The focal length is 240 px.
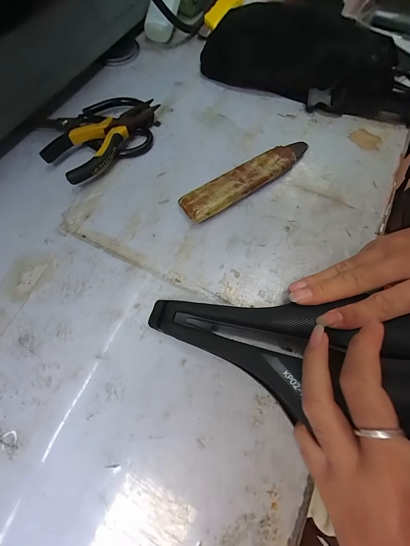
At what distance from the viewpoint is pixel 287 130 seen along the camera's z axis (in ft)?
1.15

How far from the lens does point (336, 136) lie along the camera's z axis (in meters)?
0.35

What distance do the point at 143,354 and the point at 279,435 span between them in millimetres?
138

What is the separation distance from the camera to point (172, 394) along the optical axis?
0.22 m

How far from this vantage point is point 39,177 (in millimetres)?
305

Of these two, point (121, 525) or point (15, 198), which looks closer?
point (121, 525)

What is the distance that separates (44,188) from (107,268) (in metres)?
0.14

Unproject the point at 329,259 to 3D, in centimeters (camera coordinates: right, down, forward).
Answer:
(13.9, -1.5, 27.2)

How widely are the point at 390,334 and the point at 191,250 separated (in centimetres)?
19.6

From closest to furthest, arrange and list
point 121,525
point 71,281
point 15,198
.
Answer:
point 121,525
point 71,281
point 15,198

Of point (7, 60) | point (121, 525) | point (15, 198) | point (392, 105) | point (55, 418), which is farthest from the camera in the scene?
point (7, 60)

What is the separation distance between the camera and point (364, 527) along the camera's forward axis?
11.8cm

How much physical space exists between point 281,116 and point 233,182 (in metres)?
0.17

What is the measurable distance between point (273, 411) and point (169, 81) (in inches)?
19.15

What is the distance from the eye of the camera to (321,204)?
0.30 meters

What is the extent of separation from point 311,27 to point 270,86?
0.21 meters

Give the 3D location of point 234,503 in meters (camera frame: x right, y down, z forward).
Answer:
(0.023, 0.180, 0.190)

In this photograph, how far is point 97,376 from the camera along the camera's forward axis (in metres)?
0.22

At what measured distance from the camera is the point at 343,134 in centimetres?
34.8

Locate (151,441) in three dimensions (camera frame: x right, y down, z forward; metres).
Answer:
(-0.045, 0.142, 0.204)

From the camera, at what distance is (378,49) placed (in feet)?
1.11

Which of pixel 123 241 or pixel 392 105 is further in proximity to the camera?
pixel 392 105

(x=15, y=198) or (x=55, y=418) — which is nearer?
(x=55, y=418)
